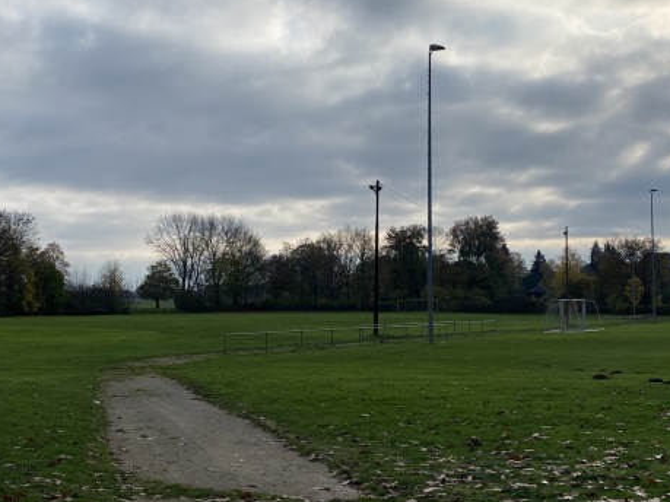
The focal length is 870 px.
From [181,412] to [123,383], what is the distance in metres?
9.12

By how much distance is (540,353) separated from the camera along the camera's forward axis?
3990 centimetres

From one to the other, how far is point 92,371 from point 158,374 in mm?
3070

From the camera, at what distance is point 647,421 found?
16.3 m

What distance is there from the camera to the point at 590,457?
1289cm

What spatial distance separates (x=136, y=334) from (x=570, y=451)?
4930 cm

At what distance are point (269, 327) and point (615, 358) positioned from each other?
127 ft

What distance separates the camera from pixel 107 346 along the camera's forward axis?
48.8m

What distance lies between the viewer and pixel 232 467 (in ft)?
43.3

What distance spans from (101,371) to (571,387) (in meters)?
19.0

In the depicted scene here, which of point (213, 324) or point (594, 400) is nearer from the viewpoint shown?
point (594, 400)

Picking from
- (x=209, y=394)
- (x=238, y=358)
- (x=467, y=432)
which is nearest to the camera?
(x=467, y=432)

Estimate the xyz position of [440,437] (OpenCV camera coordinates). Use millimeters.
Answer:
(1828, 3245, 15363)

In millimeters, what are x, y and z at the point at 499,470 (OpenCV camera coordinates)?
(2278, 3039, 12229)

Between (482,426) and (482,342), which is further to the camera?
(482,342)

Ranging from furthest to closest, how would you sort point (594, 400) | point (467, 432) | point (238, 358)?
point (238, 358) > point (594, 400) > point (467, 432)

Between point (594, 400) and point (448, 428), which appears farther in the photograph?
point (594, 400)

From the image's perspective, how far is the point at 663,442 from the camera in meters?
13.9

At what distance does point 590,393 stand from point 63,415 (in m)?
12.2

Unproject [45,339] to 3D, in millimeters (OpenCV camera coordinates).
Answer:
(-18445, 5646, 55220)

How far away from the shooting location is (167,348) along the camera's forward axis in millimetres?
48101

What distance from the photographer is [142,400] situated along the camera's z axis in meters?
23.3

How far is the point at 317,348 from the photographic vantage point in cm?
4825
